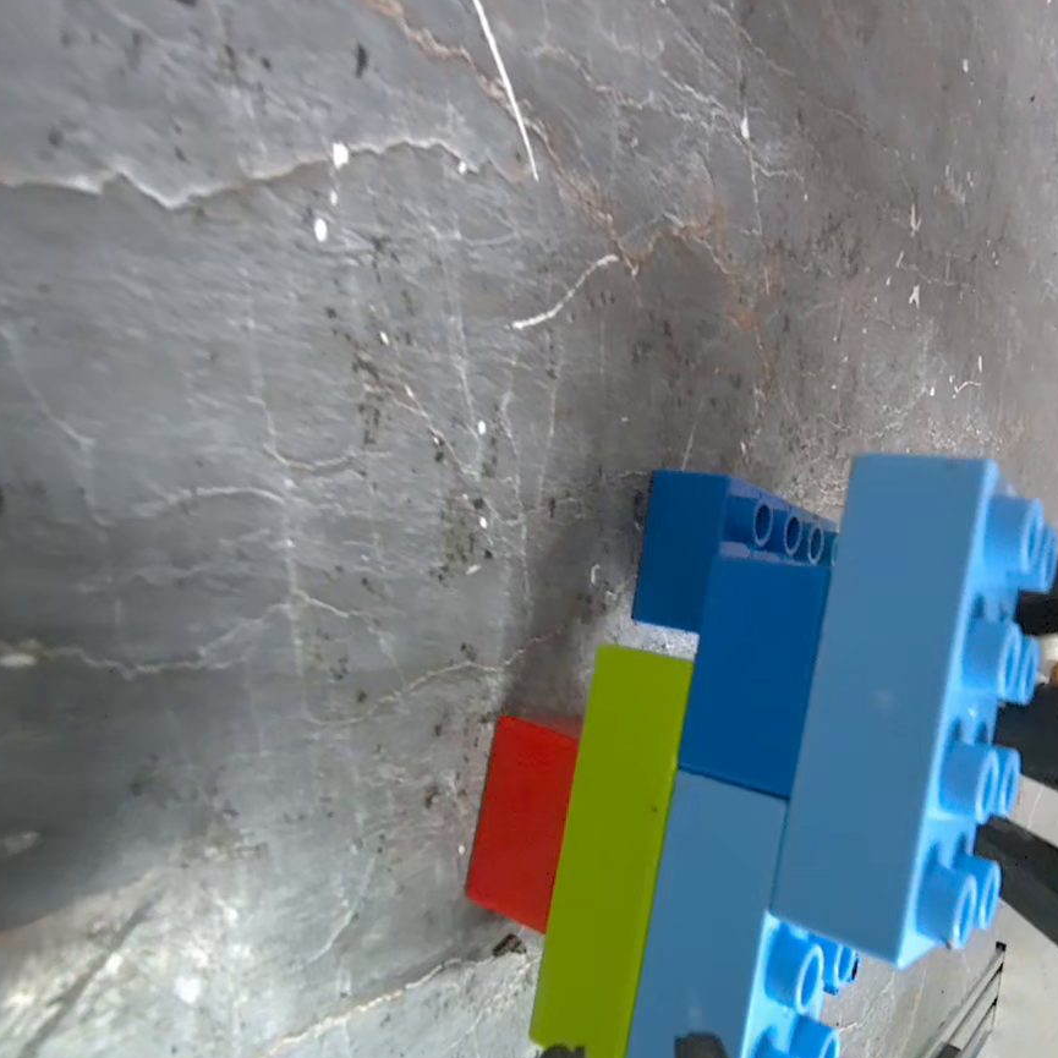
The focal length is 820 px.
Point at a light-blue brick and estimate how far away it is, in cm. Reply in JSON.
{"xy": [906, 773], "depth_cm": 10.7}
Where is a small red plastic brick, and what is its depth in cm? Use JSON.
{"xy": [531, 763], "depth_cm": 14.4}
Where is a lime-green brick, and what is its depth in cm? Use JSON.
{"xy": [629, 747], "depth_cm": 12.7}
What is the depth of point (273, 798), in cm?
11.3
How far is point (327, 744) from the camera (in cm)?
11.9
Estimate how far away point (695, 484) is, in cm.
17.1
